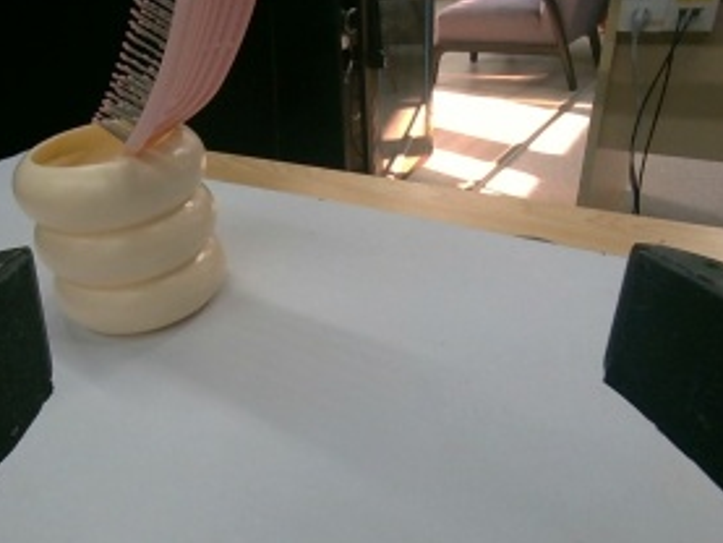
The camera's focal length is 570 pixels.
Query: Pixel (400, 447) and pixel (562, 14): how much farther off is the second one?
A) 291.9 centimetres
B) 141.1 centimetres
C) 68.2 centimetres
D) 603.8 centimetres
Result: A)
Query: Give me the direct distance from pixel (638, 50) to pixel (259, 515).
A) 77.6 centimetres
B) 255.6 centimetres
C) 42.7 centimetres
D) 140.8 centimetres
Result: D)
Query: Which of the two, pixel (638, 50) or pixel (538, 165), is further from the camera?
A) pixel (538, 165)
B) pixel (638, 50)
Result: A)
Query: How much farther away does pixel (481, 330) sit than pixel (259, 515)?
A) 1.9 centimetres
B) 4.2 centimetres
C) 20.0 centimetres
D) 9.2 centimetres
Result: D)
